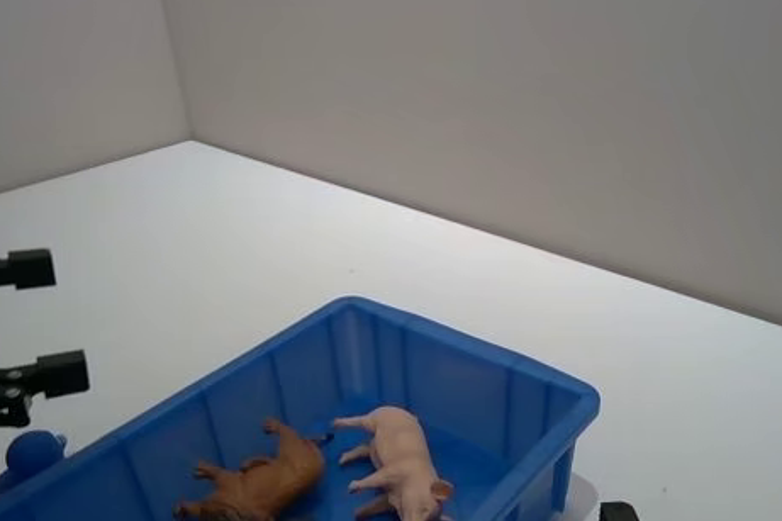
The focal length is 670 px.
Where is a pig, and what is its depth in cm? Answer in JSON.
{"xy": [414, 492], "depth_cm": 33.8}
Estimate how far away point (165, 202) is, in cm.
72.1
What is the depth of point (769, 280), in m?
0.509
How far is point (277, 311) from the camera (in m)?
0.540
